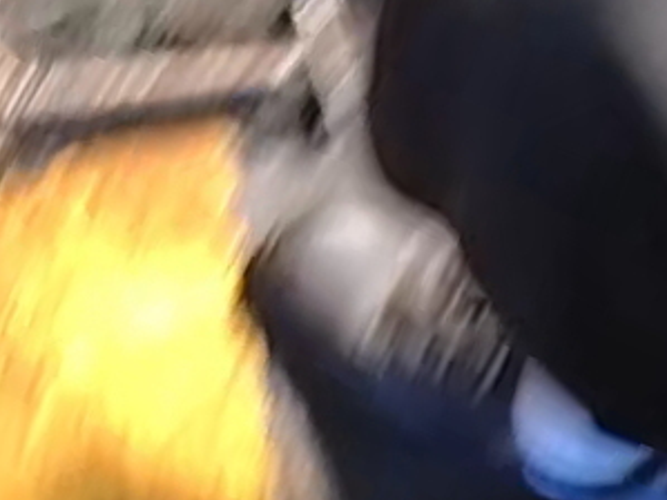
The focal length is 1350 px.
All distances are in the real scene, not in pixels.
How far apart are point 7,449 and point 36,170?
0.554 ft

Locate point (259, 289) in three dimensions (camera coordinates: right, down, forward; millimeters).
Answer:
(-44, 23, 800)

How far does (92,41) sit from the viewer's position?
78.8cm

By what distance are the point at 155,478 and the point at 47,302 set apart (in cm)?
12.4

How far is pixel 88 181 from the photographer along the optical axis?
810 mm

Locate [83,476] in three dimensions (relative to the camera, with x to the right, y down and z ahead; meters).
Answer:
(-0.141, 0.127, 0.757)

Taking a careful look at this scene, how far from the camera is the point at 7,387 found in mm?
776

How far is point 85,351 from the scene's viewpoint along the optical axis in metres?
0.781

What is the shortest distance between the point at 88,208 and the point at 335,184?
16.5cm

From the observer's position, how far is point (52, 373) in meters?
0.777

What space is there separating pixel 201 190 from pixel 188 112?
0.159ft

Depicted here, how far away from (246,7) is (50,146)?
0.146 metres

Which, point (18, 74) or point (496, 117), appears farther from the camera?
point (18, 74)

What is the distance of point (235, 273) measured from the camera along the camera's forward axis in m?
0.795

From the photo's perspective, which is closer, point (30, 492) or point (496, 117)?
point (496, 117)

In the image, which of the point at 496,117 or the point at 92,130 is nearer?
the point at 496,117

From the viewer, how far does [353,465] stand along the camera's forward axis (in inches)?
30.09

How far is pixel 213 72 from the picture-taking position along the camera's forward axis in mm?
802

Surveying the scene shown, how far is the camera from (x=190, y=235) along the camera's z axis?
800mm

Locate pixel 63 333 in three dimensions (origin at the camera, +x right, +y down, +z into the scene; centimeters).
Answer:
(-15.8, 4.9, 78.6)

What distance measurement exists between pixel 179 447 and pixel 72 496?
6.5 cm
